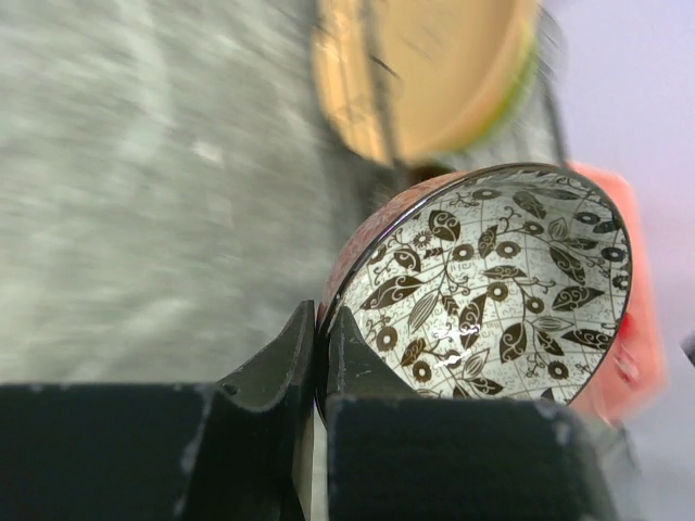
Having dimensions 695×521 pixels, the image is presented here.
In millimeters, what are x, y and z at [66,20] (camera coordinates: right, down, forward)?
(-175, -153, 264)

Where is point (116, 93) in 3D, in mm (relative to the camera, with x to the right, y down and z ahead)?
(-151, -112, 277)

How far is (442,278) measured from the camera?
18.1 cm

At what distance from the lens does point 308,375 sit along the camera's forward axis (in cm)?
8.5

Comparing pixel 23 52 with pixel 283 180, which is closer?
pixel 23 52

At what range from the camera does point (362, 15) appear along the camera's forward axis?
33.3 cm

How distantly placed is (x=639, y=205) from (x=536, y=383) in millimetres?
613

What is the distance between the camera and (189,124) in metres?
0.31

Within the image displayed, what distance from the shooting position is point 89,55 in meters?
0.27

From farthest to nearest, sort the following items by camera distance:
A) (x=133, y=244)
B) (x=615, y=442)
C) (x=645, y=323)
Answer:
(x=615, y=442) → (x=645, y=323) → (x=133, y=244)

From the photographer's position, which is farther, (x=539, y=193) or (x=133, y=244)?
(x=133, y=244)

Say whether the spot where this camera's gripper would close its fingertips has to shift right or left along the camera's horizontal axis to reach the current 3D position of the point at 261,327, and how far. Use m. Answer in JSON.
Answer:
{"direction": "left", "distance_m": 0.057}

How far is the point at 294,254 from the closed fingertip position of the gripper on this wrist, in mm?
201

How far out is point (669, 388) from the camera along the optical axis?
2.117 feet

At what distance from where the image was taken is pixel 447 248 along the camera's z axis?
17.6 centimetres

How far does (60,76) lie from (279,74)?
0.17m

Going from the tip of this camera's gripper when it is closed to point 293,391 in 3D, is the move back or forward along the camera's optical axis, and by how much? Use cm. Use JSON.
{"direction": "back", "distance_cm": 7.4}

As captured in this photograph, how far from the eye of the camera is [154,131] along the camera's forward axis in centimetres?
28.9

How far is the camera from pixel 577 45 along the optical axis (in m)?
0.68

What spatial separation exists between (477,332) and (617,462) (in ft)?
2.22

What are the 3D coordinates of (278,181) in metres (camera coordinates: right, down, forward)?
(-0.055, -0.066, 0.346)

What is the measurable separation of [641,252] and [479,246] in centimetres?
62.1

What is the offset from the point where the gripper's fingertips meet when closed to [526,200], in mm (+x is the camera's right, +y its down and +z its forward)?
(72, -41, 6)

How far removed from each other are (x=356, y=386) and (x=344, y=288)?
0.04m

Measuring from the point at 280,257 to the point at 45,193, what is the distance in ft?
0.52

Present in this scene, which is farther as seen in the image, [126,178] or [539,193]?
[126,178]

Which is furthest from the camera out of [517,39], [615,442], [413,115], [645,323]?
[615,442]
